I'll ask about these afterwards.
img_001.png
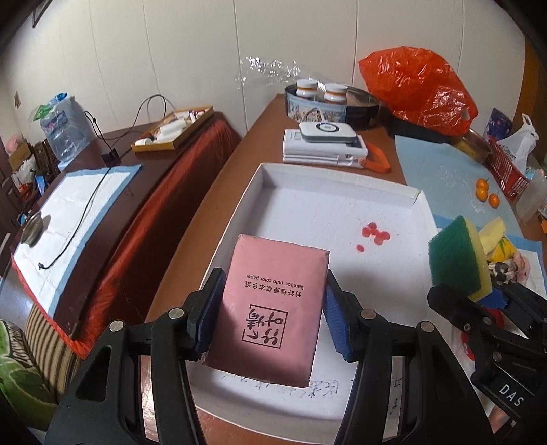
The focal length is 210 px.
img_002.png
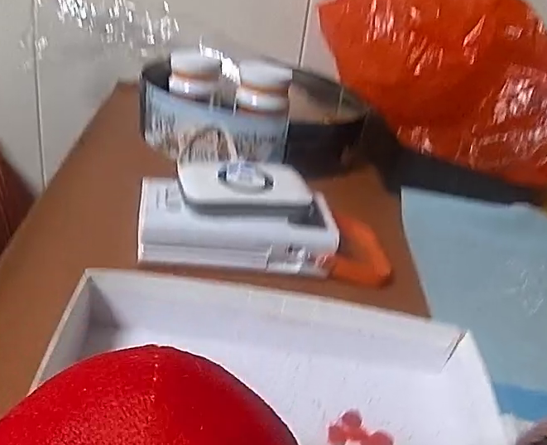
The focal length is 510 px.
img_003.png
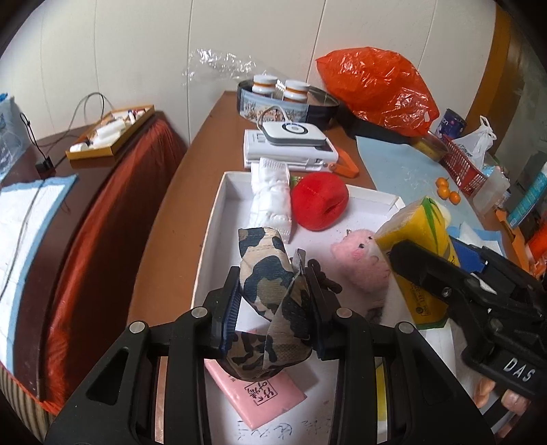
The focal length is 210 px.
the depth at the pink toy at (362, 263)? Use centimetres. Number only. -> 18.9
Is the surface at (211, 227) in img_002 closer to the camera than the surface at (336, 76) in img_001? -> Yep.
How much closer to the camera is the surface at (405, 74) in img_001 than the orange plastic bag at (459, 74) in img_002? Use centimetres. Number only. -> 18.7
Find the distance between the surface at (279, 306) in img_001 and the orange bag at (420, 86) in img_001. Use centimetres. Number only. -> 54.7
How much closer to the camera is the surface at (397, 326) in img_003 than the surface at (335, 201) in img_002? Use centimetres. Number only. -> 44.9
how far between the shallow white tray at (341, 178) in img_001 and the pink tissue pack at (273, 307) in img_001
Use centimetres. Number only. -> 24.3
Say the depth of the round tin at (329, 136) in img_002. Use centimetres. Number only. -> 52.7
